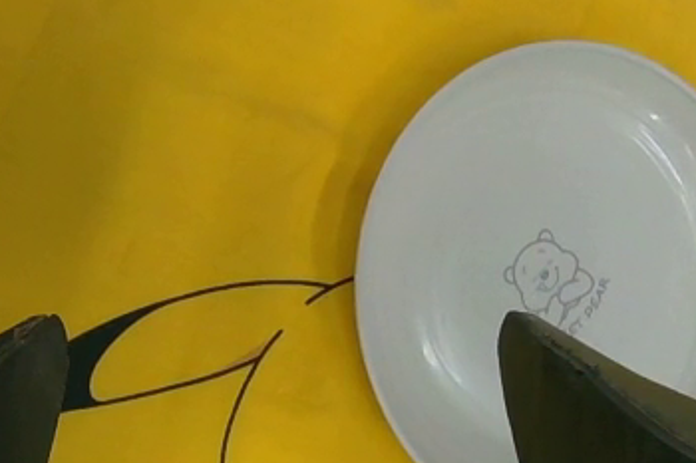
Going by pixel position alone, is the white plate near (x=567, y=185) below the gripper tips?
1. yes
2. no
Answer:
2.
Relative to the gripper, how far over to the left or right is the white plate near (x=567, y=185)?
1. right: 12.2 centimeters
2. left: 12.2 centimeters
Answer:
1.
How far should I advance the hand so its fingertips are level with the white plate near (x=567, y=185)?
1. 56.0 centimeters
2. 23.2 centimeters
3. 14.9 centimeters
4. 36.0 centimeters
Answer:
3.
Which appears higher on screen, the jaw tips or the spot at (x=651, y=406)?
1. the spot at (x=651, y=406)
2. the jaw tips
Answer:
2.
